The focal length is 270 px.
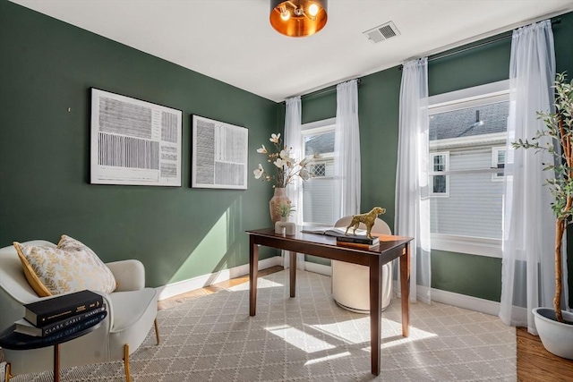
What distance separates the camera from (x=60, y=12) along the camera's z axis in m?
2.23

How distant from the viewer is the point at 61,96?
2332mm

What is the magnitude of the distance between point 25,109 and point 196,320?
7.28 feet

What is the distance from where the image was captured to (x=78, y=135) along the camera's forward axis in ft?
7.95

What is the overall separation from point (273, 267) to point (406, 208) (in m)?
2.20

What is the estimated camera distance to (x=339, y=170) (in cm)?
352

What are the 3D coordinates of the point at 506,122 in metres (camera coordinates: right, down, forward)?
(2.07, -0.65, 2.57)

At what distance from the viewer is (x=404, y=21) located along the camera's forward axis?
2311 millimetres

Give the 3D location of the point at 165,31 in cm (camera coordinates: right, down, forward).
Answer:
(-110, -145, 248)

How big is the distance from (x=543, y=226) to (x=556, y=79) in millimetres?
1203

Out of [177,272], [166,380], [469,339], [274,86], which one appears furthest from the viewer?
[274,86]

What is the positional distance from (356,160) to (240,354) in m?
2.46

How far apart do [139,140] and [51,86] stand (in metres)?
0.77

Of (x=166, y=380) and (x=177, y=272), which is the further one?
(x=177, y=272)

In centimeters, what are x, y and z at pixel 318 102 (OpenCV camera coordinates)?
(46, -128, 394)

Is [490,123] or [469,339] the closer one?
[469,339]

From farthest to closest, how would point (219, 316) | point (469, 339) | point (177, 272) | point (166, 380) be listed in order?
point (177, 272)
point (219, 316)
point (469, 339)
point (166, 380)

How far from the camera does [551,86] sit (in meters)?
2.19

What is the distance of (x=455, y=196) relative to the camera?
9.23ft

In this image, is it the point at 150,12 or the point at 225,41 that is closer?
the point at 150,12

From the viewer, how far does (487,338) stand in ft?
6.96

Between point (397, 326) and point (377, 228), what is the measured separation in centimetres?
90

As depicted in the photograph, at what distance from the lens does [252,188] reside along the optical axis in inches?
158
